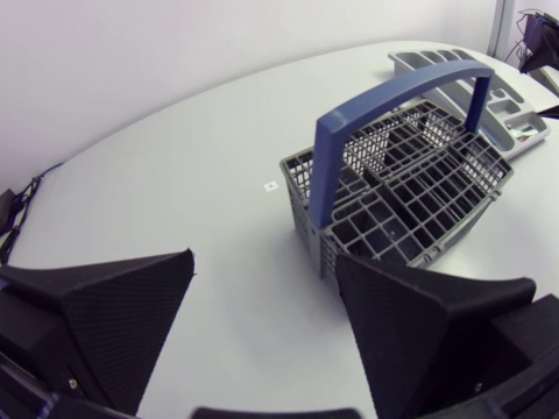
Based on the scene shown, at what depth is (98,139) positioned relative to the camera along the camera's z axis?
55.7 cm

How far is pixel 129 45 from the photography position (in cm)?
42.9

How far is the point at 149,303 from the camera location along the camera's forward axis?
7.1 cm

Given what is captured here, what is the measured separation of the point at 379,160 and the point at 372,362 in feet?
0.64

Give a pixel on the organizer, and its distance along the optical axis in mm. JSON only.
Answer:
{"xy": [461, 70], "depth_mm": 142}

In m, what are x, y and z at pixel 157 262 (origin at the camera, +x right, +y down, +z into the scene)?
(-0.038, 0.017, 0.076)

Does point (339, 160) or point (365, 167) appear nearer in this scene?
point (339, 160)

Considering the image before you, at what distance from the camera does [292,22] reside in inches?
21.61

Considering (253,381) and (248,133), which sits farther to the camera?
(248,133)

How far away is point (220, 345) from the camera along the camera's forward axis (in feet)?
0.87

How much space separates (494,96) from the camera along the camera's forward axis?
1.272ft

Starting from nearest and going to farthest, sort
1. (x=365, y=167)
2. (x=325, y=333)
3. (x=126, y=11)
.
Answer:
1. (x=365, y=167)
2. (x=325, y=333)
3. (x=126, y=11)

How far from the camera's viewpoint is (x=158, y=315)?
7.6cm

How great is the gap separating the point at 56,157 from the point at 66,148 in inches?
1.94

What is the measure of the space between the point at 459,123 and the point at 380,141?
0.375ft

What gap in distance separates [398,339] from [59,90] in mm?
714

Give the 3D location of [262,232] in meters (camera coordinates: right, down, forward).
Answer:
(-0.022, 0.030, 0.343)

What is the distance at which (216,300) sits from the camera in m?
0.30
